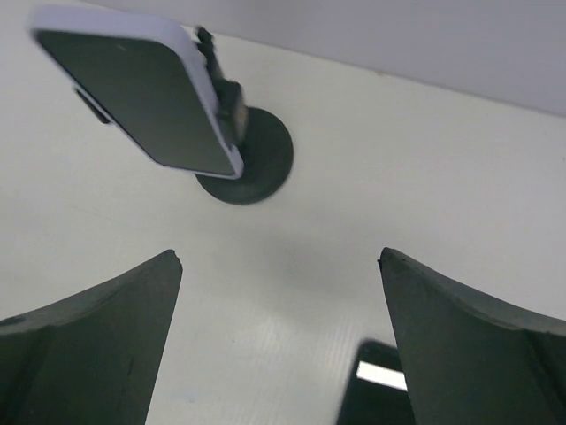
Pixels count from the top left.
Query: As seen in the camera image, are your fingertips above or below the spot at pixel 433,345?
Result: above
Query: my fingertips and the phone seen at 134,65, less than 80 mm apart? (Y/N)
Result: N
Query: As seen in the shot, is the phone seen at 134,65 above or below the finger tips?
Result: above
